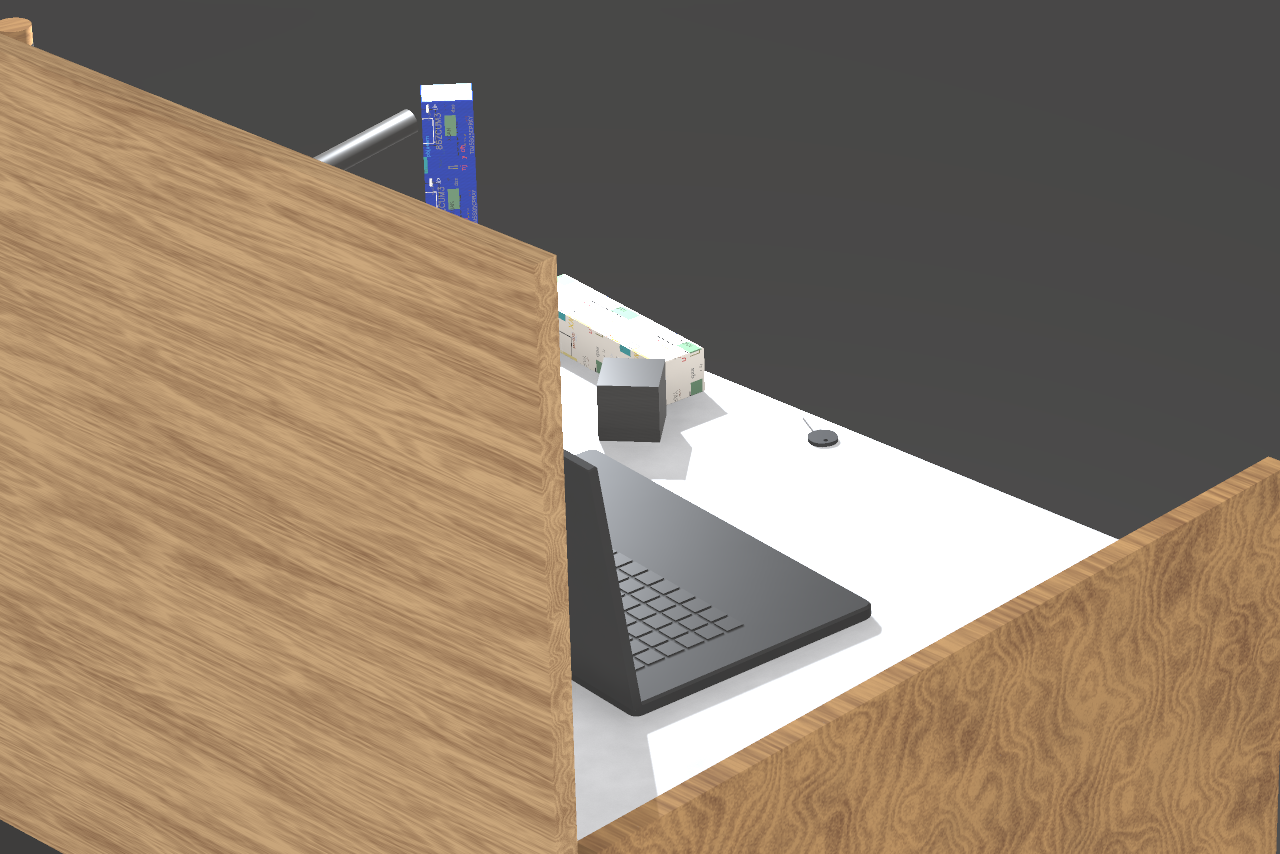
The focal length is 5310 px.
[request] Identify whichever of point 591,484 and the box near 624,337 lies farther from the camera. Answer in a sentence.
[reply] I'd go with the box near 624,337.
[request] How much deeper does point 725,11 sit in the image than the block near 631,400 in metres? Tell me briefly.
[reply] About 2.74 metres further away.
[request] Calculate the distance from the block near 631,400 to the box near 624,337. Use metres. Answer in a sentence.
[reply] That's roughly 0.11 metres.
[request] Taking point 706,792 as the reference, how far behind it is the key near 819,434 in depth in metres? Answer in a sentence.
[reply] The gap is 0.70 metres.
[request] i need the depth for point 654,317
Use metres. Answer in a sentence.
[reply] I'd estimate 6.18 metres.
